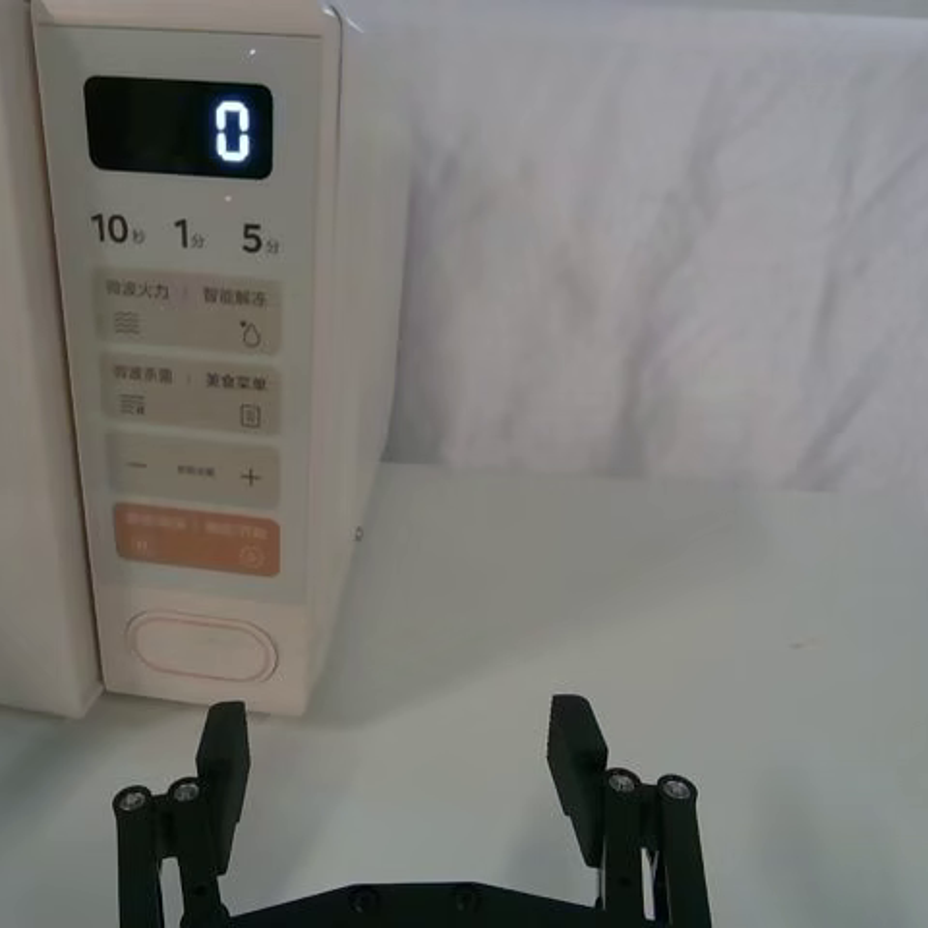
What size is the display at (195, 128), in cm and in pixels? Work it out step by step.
True size ≈ 5.1 cm
Edge pixels: (87, 122), (270, 133)
Size in pixels = √((270 − 87)² + (133 − 122)²) = 183 px
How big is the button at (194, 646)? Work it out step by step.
True size ≈ 5.6 cm
Edge pixels: (128, 638), (276, 656)
Size in pixels = √((276 − 128)² + (656 − 638)²) = 149 px
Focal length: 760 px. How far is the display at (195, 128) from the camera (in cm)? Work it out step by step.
Depth = focal length × true size ÷ size in pixels = 760 × 5.1 ÷ 183 = 21.2 cm
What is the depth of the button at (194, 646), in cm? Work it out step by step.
Depth = focal length × true size ÷ size in pixels = 760 × 5.6 ÷ 149 = 28.6 cm
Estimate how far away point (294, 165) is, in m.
0.208
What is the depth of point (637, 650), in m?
0.364
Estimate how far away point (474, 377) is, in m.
0.589
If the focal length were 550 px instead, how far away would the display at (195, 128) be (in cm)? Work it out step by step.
Depth = focal length × true size ÷ size in pixels = 550 × 5.1 ÷ 183 = 15.3 cm
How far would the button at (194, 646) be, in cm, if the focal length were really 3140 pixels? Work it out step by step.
Depth = focal length × true size ÷ size in pixels = 3140 × 5.6 ÷ 149 = 118.0 cm
